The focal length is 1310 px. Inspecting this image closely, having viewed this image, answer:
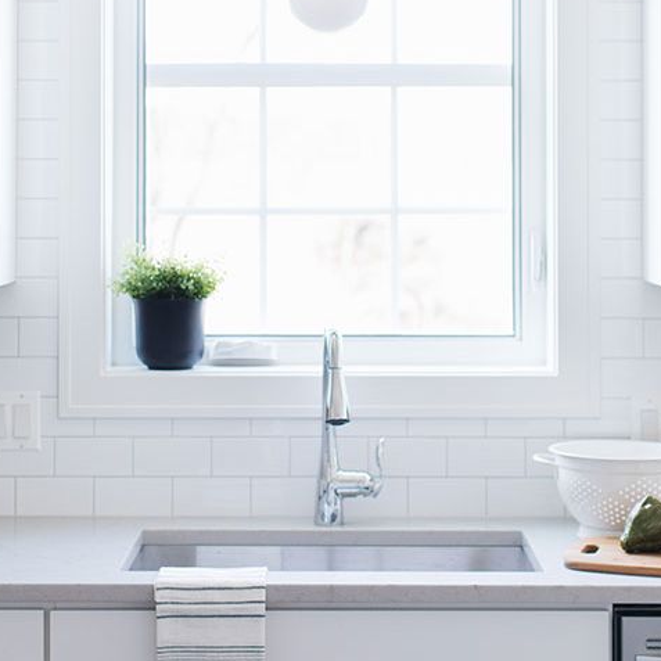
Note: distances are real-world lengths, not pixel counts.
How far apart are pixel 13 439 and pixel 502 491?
3.66 ft

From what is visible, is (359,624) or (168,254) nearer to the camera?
(359,624)

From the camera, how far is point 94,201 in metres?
2.97

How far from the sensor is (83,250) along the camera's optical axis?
9.78 ft

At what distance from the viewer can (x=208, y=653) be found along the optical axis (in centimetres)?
235

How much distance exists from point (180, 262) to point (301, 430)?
470mm

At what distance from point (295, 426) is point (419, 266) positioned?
0.51m

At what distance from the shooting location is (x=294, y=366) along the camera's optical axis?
3133 mm

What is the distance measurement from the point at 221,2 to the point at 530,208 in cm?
89

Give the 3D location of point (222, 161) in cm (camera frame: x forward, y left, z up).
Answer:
(317, 26, 41)

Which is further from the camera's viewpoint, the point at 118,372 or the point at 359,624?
the point at 118,372

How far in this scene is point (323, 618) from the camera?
7.83 feet

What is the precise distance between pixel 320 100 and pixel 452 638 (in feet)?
4.50

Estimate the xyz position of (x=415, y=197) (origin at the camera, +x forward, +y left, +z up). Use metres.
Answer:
(3.18, -0.20, 0.32)

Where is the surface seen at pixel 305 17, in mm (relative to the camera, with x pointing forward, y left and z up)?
(2633, 50, 631)

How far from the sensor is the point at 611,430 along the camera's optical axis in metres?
2.99

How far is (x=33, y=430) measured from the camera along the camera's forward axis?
2.98 meters

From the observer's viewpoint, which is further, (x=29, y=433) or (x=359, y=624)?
(x=29, y=433)

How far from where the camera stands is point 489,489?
2.99 metres

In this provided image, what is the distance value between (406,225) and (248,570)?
3.50 ft

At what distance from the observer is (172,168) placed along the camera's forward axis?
3.17 m
